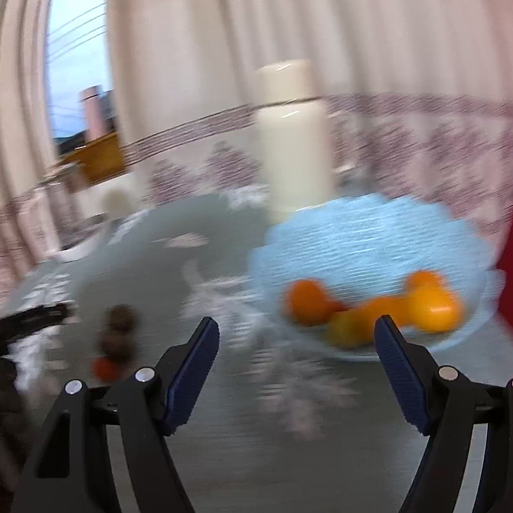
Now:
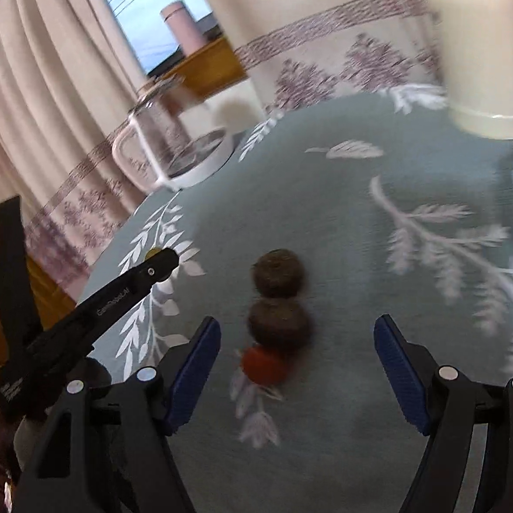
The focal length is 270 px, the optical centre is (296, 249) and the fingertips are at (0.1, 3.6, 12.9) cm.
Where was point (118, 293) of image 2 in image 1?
[33, 316]
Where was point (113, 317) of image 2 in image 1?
[29, 330]
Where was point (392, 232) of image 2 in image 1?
[187, 296]
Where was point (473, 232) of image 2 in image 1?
[248, 292]
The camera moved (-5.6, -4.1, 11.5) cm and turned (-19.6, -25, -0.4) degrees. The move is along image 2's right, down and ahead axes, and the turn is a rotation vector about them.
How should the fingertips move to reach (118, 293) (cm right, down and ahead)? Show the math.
Match in image 1: (33, 316)
Lens distortion: too large to triangulate
Depth ≈ 12.1 cm
Right of the camera ≈ -9.6 cm
Down from the camera ≈ 2.4 cm
From the fingertips = (right, down, depth) - fingertips = (-9.6, 2.4, 12.1) - (0.1, 3.6, 12.9) = (-9.7, -1.2, -0.8) cm
Is that point where the fingertips would close? no
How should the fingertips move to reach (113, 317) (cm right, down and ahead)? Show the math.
Match in image 1: (29, 330)
Lens distortion: too large to triangulate
Depth ≈ 11.4 cm
Right of the camera ≈ -9.6 cm
Down from the camera ≈ 3.6 cm
From the fingertips = (right, down, depth) - fingertips = (-9.6, 3.6, 11.4) - (0.1, 3.6, 12.9) = (-9.7, 0.0, -1.5) cm
Is that point where the fingertips would close? no
